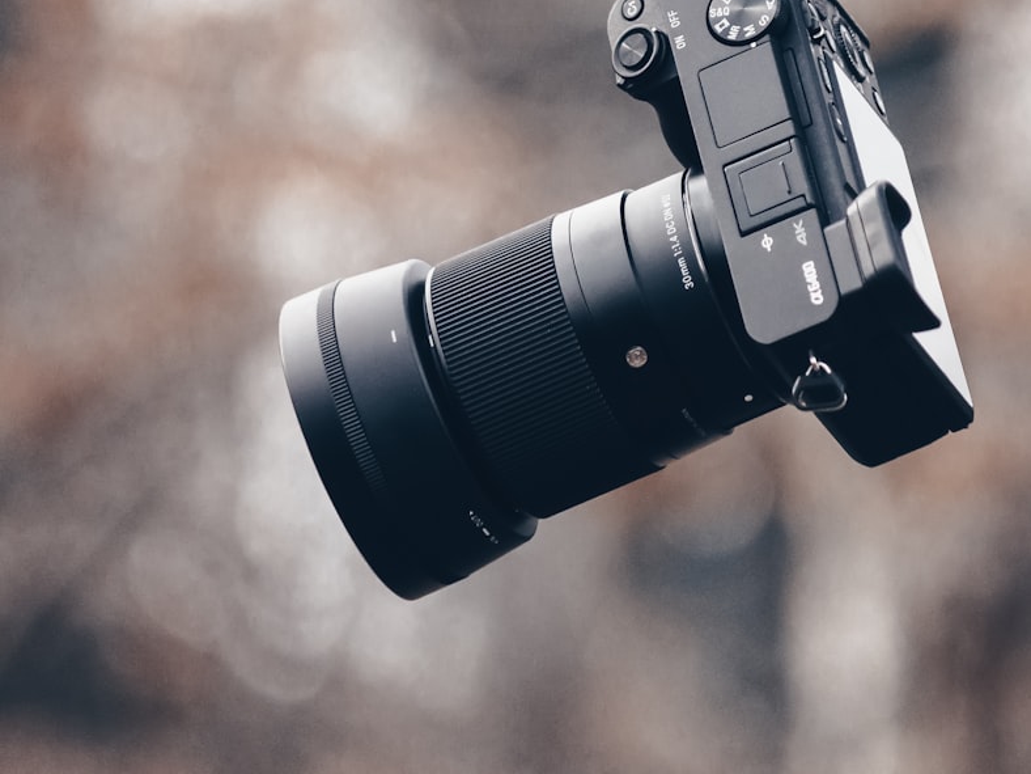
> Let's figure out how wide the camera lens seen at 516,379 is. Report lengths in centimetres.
It's about 6.1 centimetres across.
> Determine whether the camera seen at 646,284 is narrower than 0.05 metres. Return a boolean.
false
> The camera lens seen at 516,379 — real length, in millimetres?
Estimated 101 millimetres.
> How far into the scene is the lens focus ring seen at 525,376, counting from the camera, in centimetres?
About 50.4 centimetres from the camera.
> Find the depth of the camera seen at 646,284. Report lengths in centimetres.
The depth is 49.3 centimetres.
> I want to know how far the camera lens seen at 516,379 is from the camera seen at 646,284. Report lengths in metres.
It's about 0.039 metres.
